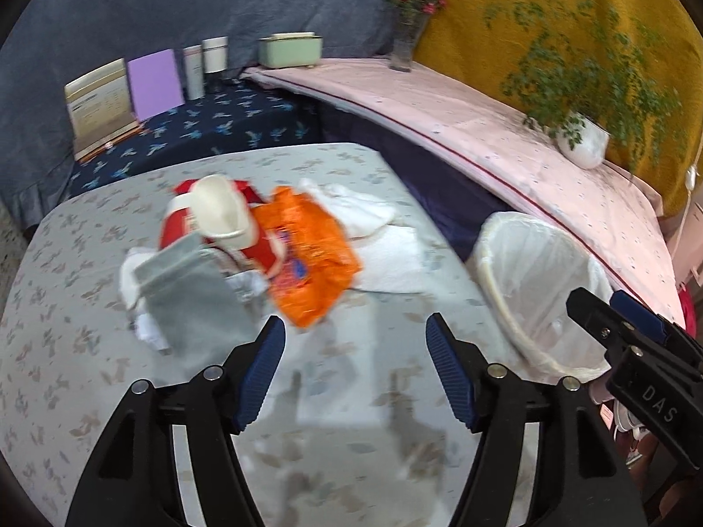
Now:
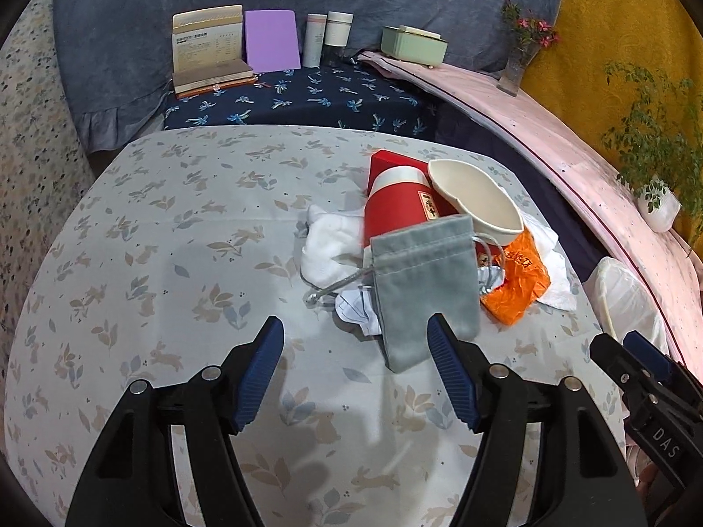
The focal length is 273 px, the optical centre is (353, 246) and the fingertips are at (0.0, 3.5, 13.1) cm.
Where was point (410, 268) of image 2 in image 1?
[160, 290]
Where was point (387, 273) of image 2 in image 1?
[146, 297]
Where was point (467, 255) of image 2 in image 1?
[204, 268]
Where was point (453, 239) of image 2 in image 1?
[185, 257]
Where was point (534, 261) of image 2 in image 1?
[331, 249]
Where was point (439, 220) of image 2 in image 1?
[170, 244]
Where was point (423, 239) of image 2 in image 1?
[161, 264]
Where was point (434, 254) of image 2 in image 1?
[175, 275]
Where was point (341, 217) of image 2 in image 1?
[147, 254]
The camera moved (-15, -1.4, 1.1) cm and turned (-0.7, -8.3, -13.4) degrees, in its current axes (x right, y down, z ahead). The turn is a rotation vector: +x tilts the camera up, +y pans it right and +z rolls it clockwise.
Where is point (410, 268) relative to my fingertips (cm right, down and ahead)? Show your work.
Same point in image 1: (160, 290)
Lens distortion: too large to triangulate
Estimated depth ≈ 16.4 cm
Right of the camera = (x - centre x) · depth / focal length = (410 - 353) · 16.4 / 273 = 3.4 cm
Down from the camera = (y - centre y) · depth / focal length = (268 - 246) · 16.4 / 273 = 1.3 cm
From the fingertips = (right, down, depth) - fingertips = (3.4, 1.3, 16.4) - (0.0, 3.5, 13.1) = (3.4, -2.2, 3.3) cm
If I closed now, would that point be between the fingertips? no
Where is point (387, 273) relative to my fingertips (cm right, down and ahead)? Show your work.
Same point in image 1: (146, 297)
Lens distortion: too large to triangulate
Estimated depth ≈ 16.3 cm
Right of the camera = (x - centre x) · depth / focal length = (387 - 353) · 16.3 / 273 = 2.0 cm
Down from the camera = (y - centre y) · depth / focal length = (273 - 246) · 16.3 / 273 = 1.6 cm
From the fingertips = (right, down, depth) - fingertips = (2.0, 1.6, 16.3) - (0.0, 3.5, 13.1) = (2.0, -1.9, 3.2) cm
If I closed now, would that point be between the fingertips? no
